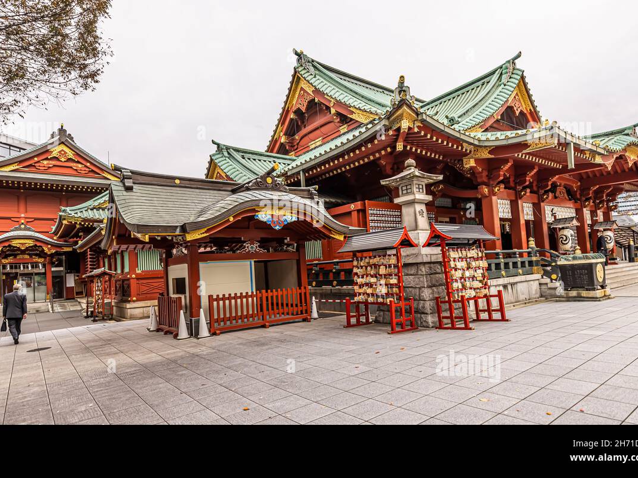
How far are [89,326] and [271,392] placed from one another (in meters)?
12.0

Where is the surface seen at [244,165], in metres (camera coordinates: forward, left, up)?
(18.59, 3.86, 3.75)

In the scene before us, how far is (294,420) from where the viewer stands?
3.84m

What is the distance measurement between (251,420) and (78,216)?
17.2 metres

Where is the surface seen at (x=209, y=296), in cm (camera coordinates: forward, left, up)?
(957, 292, -151)

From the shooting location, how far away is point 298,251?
38.3 ft

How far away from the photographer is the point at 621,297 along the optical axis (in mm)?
13266

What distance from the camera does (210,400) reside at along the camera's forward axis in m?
4.57

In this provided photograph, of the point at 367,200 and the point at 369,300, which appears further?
the point at 367,200

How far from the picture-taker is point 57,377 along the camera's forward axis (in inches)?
241

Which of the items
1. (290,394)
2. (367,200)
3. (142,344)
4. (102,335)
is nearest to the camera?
(290,394)

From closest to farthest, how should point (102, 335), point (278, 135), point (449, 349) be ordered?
point (449, 349) < point (102, 335) < point (278, 135)

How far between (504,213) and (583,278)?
376 centimetres

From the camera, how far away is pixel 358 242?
9.91m

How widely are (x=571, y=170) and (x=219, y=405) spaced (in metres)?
18.7

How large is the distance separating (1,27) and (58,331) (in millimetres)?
11021

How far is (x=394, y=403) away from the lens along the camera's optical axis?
14.0ft

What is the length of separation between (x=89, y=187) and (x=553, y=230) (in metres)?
30.2

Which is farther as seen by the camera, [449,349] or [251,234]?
[251,234]

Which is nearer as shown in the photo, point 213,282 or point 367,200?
point 213,282

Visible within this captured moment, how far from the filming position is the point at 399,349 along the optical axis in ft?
23.0

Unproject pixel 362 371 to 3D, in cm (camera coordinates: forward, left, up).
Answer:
(564, -64, -200)

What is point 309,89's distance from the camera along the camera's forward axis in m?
18.5
